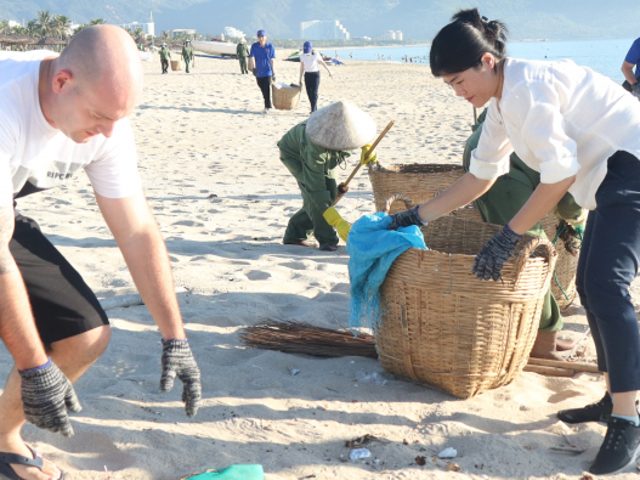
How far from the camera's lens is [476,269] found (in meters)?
3.17

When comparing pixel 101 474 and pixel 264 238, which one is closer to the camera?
pixel 101 474

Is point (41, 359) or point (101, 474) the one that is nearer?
point (41, 359)

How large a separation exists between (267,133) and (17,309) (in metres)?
11.9

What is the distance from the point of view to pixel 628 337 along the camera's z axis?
2.95 metres

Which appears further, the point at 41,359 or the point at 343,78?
the point at 343,78

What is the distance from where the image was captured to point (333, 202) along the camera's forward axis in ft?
18.8

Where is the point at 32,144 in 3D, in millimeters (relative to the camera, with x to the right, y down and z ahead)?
(-792, -269, 2311)

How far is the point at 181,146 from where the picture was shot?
12.4 metres

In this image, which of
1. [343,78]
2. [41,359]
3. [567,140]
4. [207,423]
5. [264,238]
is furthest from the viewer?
[343,78]

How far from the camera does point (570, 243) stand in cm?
406

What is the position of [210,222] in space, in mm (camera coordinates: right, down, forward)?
(-925, -153, 7063)

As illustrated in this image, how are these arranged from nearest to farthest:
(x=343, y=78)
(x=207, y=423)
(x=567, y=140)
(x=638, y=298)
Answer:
(x=567, y=140), (x=207, y=423), (x=638, y=298), (x=343, y=78)

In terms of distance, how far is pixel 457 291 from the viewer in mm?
3320

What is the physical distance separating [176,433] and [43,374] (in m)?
1.02

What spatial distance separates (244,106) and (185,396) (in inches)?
648

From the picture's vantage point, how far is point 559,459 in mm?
3085

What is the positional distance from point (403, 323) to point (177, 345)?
1.23 metres

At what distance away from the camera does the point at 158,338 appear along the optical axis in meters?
4.28

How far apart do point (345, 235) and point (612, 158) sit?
165 cm

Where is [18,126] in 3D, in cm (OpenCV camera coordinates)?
(-80, -31, 224)

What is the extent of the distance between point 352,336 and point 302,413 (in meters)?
0.76

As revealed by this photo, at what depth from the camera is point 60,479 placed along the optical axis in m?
2.92
